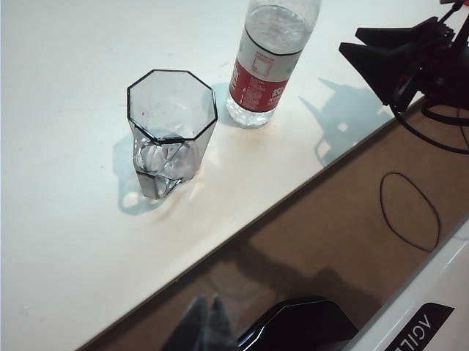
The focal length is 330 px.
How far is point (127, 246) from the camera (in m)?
0.334
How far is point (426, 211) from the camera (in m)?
1.132
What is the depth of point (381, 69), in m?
0.341
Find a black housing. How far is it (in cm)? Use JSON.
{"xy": [300, 325], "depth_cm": 81.1}
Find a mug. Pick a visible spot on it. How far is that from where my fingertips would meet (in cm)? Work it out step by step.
Where the fingertips would meet: pixel (208, 309), depth ≈ 9.5 cm
Mug: pixel (170, 131), depth ≈ 39.9 cm
Ahead = object depth - fingertip depth = 39.9 - 9.5 = 30.4 cm
Right of the fingertips ≈ -7.5 cm
Down from the fingertips ≈ -9.1 cm
Total distance = sqrt(ahead^2 + right^2 + down^2) = sqrt(30.4^2 + (-7.5)^2 + (-9.1)^2) = 32.6 cm
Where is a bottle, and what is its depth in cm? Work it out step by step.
Location: (266, 65)
Edges: (237, 52), (294, 66)
Apparent size = sqrt((294 - 237)^2 + (66 - 52)^2) = 59 px
Real size ≈ 6.0 cm
Depth = focal length * real size / apparent size = 330 * 6.0 / 59 = 33.6 cm
